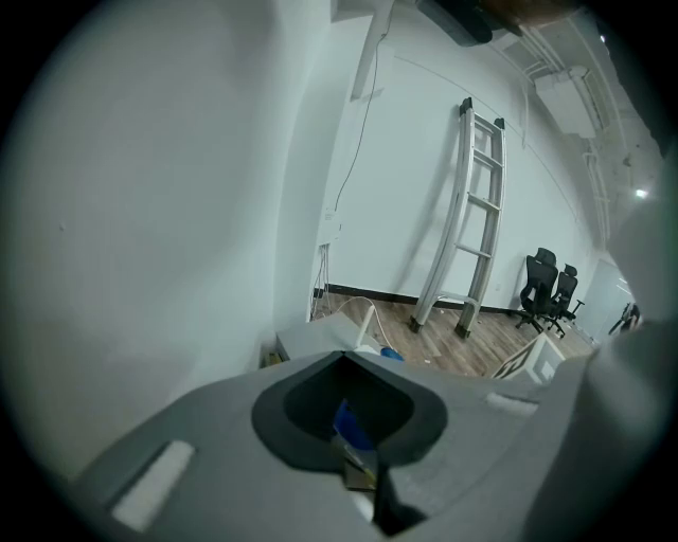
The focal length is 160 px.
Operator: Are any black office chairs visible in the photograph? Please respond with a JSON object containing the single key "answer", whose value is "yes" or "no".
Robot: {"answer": "yes"}
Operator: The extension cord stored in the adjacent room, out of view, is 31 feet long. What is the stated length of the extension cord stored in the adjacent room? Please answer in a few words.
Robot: 31 feet
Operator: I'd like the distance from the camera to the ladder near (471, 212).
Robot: Somewhere near 108.1 cm.
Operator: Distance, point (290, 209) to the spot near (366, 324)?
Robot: It comes to 33.8 cm.
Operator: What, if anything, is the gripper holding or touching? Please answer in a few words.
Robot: Unclear; possibly a partly visible blue object
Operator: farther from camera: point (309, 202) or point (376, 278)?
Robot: My answer is point (376, 278).
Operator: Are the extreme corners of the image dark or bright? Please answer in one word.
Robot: Dark
